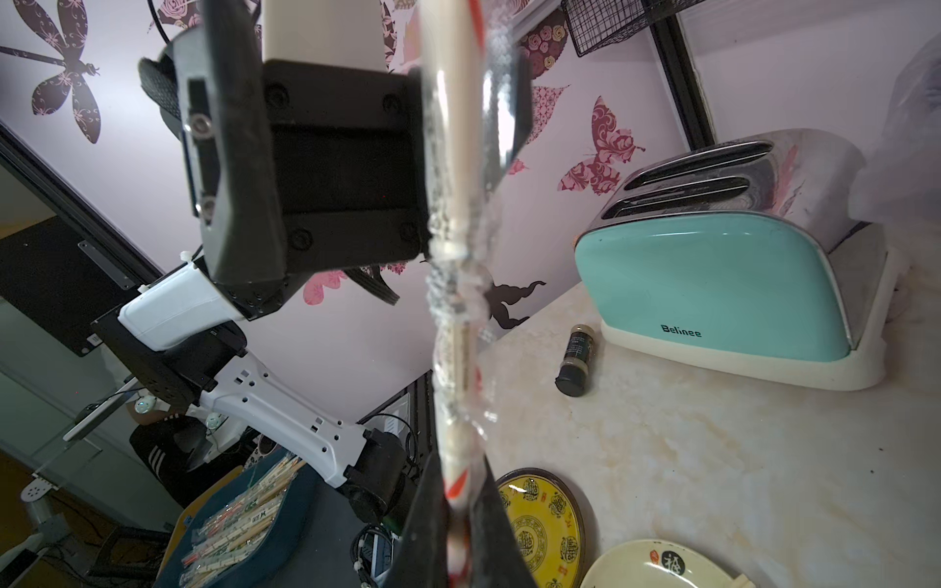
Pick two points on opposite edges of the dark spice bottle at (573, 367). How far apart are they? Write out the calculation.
Real size ~ 11.2 cm
Edges: (568, 395), (581, 324)
Size in pixels = sqrt((581 - 568)**2 + (395 - 324)**2) = 72 px
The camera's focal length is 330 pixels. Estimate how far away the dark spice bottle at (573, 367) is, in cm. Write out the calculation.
Distance = focal length * real size / size in pixels = 330 * 11.2 / 72 = 51.3 cm
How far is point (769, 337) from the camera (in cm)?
32.0
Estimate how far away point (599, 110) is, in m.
0.639
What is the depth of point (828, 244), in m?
0.285
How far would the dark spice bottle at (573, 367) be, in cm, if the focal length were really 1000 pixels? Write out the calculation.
Distance = focal length * real size / size in pixels = 1000 * 11.2 / 72 = 155.6 cm
